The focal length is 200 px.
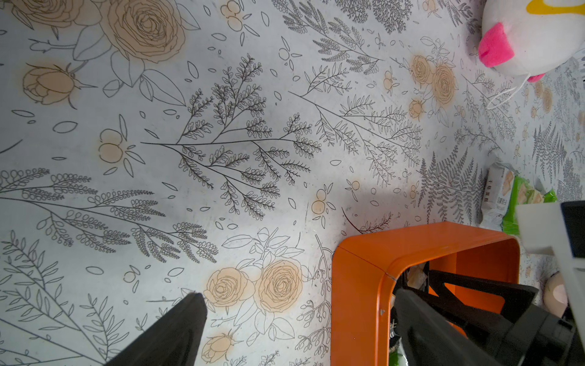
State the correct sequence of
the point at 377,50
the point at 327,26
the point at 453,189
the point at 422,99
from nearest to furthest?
1. the point at 327,26
2. the point at 377,50
3. the point at 422,99
4. the point at 453,189

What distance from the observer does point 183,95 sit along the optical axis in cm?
12.7

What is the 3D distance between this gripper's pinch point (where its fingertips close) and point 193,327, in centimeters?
4.5

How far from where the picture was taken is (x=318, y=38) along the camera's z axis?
0.539 feet

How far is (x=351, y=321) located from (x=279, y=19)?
0.712 feet

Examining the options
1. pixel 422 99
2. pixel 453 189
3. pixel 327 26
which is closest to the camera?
pixel 327 26

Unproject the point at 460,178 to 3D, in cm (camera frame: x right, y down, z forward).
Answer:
(20.4, -0.6, 25.6)

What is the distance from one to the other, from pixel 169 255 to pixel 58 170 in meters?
0.069

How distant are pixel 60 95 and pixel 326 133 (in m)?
0.160

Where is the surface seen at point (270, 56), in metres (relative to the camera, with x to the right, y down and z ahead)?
(-0.019, -0.086, 0.149)

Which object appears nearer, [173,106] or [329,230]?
[173,106]

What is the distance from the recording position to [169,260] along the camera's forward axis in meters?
0.129

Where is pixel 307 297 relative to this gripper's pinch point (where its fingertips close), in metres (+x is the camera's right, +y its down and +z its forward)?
(0.010, 0.039, 0.077)

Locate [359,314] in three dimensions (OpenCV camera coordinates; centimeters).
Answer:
(4.6, 8.8, 14.9)

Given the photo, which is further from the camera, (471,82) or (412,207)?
(471,82)

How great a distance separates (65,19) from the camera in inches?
4.09

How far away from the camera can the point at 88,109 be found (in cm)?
10.9

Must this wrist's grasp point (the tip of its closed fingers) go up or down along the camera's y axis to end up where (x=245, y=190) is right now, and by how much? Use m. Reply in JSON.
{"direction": "up", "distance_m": 0.046}

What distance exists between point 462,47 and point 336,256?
0.274 meters

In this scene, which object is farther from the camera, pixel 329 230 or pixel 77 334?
pixel 329 230

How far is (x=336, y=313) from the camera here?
0.175m

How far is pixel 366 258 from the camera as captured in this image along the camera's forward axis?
151 millimetres

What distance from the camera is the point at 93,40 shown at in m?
0.109

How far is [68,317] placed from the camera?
0.110 metres

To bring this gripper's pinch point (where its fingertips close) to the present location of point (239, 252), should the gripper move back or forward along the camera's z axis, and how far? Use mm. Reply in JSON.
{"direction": "forward", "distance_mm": 52}

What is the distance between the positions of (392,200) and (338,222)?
2.69 inches

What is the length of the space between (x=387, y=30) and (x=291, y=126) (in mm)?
134
